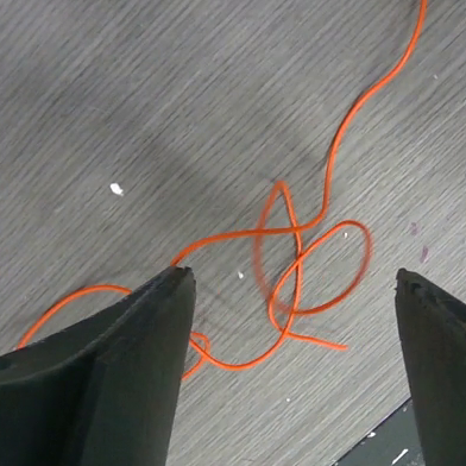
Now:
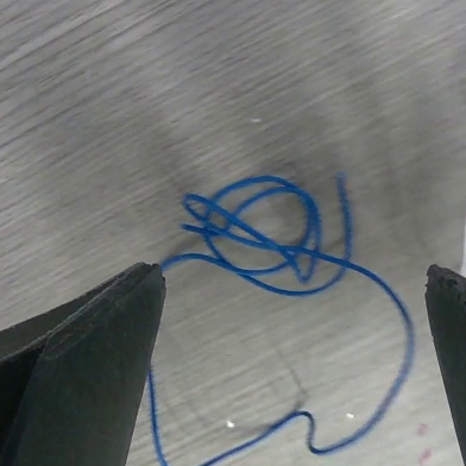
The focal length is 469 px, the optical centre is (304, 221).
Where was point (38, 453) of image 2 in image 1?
on the gripper
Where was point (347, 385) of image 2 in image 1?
[335, 205]
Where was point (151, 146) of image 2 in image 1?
[71, 12]
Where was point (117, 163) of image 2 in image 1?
[43, 39]
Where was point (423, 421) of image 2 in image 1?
[414, 220]
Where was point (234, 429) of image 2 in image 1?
[247, 279]
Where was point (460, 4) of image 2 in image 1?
out of view
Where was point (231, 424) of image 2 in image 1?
[242, 275]
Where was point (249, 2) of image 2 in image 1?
out of view
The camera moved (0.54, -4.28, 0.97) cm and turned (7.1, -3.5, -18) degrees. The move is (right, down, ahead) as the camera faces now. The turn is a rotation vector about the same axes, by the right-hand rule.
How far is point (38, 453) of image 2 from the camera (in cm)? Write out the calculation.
Match in image 1: it moves with the camera, so can't triangulate
Depth by eye ≈ 7.7 cm
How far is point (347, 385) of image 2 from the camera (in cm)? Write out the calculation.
Match in image 1: (335, 205)
Lens distortion: small
Without the rotation = (335, 205) rotated by (-7.1, 3.5, 18) degrees = (358, 277)
Shift in y = 277 - 385 = -108 px
Pixels from centre = 277 - 221 = 56 px
Depth = (focal length * move down - pixels from centre * move ahead) / shift = (469 * (-4.28) - 56 * 0.97) / (-108) = (-2007.32 - 54.32) / (-108) = -2061.64 / (-108) = 19.1 cm
